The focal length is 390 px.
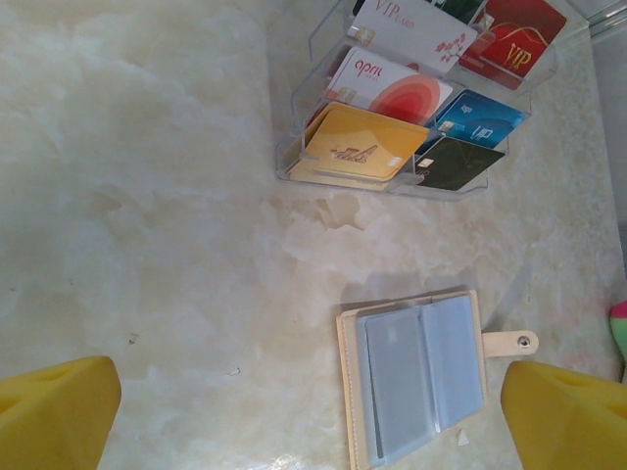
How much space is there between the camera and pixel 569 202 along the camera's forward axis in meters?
0.515

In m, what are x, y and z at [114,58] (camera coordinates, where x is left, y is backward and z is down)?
(0.100, -0.198, -0.093)

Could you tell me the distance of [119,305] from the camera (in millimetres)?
183

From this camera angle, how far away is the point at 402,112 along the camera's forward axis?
9.56 inches

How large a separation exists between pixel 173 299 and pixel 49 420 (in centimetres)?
12.9

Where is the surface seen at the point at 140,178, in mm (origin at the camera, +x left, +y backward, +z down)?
(85, -197, -31)

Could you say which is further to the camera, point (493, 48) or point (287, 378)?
point (493, 48)

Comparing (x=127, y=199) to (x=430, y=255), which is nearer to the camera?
(x=127, y=199)

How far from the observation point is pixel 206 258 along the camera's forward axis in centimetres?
21.1

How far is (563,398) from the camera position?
7.3 cm

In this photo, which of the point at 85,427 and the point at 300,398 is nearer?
the point at 85,427

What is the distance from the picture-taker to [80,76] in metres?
0.187

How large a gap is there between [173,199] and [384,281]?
0.163 meters

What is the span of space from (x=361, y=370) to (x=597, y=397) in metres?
0.190

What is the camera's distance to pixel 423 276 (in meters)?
0.316

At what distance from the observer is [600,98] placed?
66.5 centimetres

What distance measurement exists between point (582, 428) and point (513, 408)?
2.2 cm
